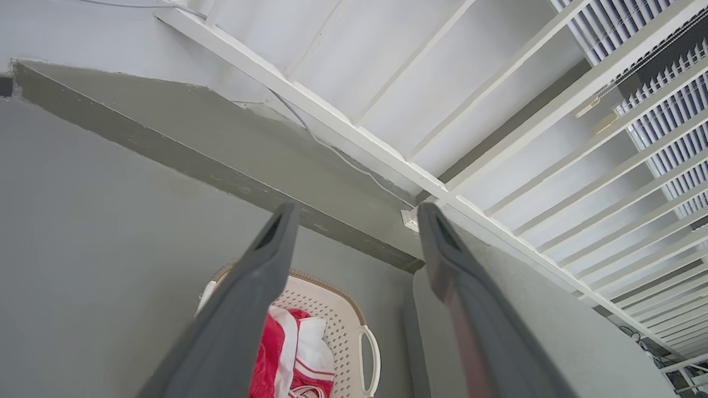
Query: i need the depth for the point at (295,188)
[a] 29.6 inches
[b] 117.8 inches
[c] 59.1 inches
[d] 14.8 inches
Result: [a] 29.6 inches
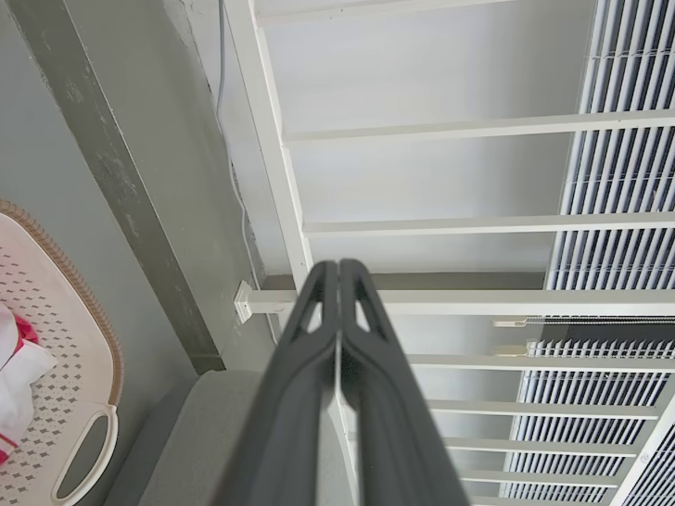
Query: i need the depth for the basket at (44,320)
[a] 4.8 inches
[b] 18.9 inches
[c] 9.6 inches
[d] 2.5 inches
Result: [b] 18.9 inches
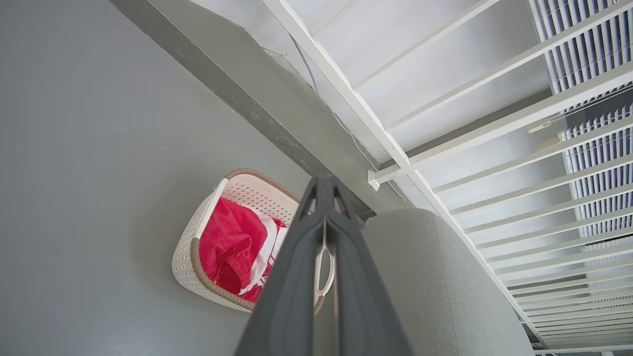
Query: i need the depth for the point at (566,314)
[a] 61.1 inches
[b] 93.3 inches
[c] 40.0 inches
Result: [a] 61.1 inches
